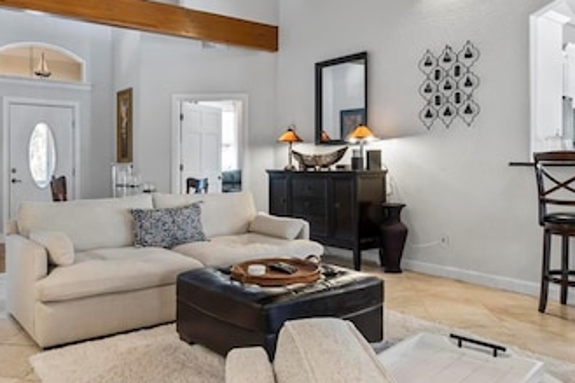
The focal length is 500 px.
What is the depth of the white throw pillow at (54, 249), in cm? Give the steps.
Edges: (42, 231), (70, 265)
Actual size ≈ 25.4 cm
Size in pixels = √((70 - 42)² + (265 - 231)²) = 44 px
Depth = focal length × actual size / size in pixels = 500 × 25.4 / 44 = 288.6 cm
